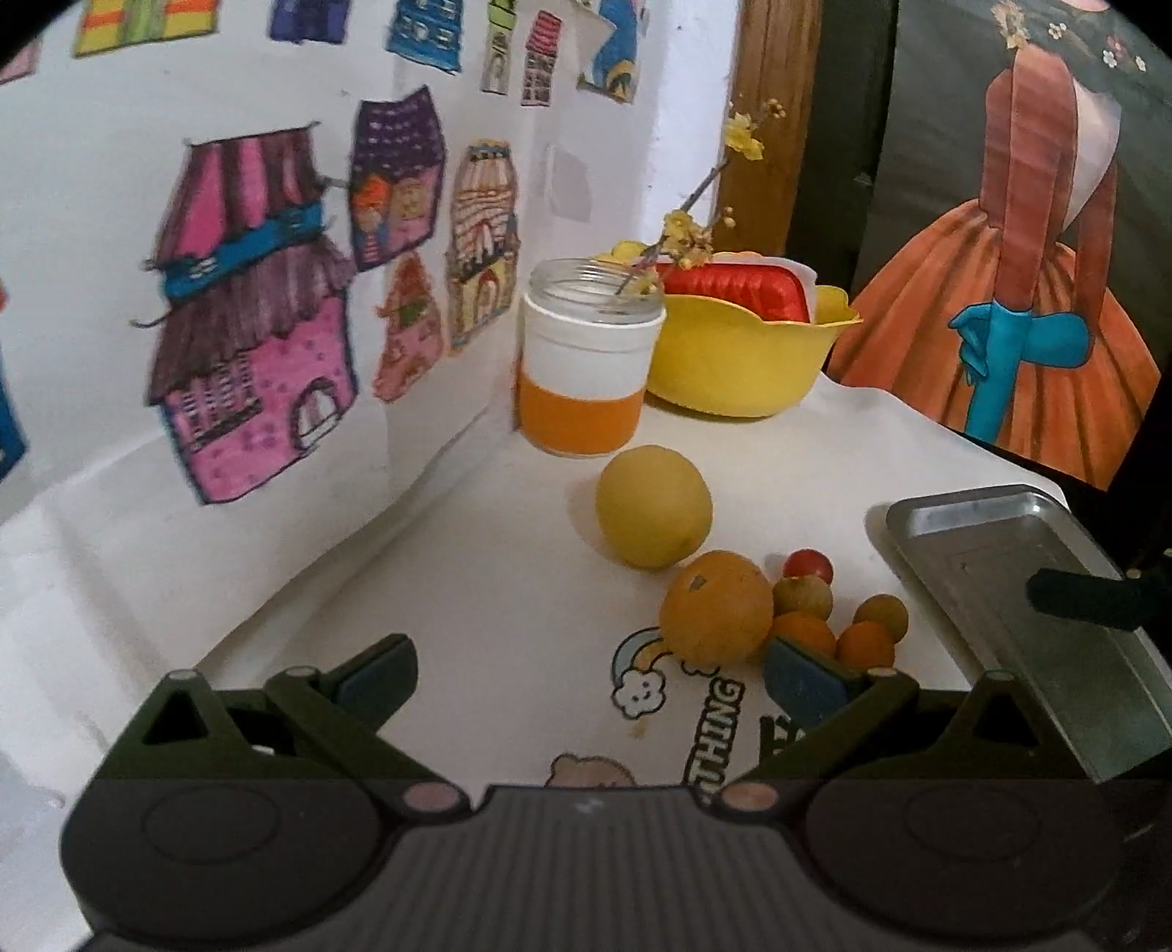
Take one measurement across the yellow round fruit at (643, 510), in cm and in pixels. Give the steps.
Physical size ≈ 5.2 cm
Opposite edges: (601, 532), (704, 481)
Apparent size = √((704 − 601)² + (532 − 481)²) = 115 px
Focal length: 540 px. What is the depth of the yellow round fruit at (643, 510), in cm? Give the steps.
Depth = focal length × physical size / apparent size = 540 × 5.2 / 115 = 24.4 cm
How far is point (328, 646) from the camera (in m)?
0.19
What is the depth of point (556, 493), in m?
0.30
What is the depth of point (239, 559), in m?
0.15
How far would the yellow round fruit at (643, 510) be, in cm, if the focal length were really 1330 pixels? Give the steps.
Depth = focal length × physical size / apparent size = 1330 × 5.2 / 115 = 60.1 cm
